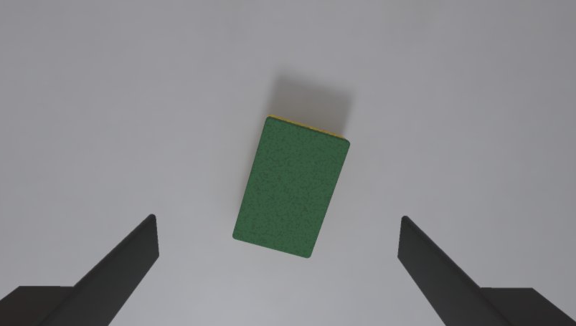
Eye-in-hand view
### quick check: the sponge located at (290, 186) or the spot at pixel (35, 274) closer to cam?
the sponge located at (290, 186)

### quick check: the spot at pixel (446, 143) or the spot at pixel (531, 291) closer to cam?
the spot at pixel (531, 291)

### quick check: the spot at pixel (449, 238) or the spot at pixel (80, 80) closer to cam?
the spot at pixel (80, 80)

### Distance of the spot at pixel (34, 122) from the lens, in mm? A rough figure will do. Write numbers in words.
two hundred eight millimetres

